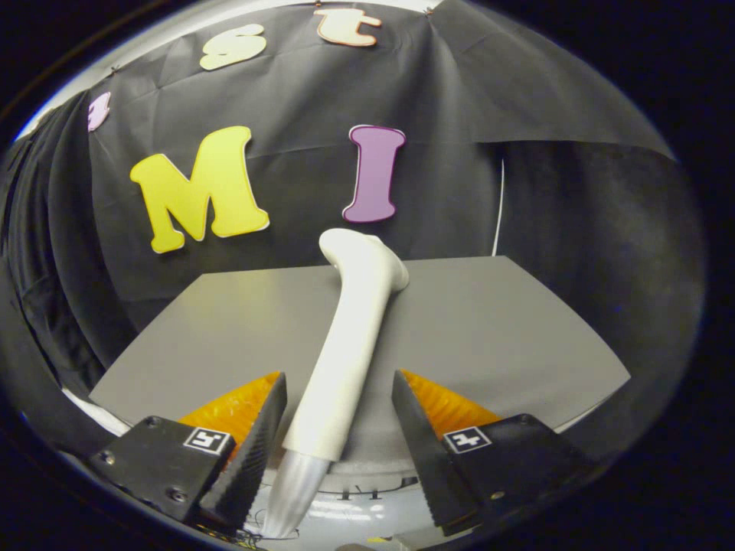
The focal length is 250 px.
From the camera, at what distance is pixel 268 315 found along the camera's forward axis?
0.238 metres

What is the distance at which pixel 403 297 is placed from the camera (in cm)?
25.3

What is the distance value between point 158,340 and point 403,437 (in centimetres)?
26.9

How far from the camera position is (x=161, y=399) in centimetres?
11.2

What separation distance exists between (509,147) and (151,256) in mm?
982

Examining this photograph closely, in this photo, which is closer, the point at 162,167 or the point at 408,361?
the point at 408,361

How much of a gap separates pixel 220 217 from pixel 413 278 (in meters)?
0.490

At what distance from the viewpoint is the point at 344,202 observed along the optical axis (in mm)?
580

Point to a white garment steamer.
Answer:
(356, 306)

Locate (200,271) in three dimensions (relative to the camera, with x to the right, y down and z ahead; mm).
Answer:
(-447, -15, 553)

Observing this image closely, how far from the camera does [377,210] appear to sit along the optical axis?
1.999 ft

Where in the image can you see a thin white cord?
(500,207)

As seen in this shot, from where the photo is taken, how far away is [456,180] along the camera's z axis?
54.3 centimetres

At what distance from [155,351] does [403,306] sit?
0.887 feet

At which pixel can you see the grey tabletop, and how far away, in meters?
(214, 337), 0.199 meters

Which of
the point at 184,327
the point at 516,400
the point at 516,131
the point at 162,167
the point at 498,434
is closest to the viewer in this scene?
the point at 498,434

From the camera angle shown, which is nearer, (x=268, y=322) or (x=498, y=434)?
(x=498, y=434)

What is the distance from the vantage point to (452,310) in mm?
226

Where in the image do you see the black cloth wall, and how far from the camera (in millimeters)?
(536,207), 424 millimeters

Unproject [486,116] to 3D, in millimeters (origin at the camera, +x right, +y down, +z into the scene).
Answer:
(270, -391, 370)

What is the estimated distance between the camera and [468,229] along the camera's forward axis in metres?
0.604
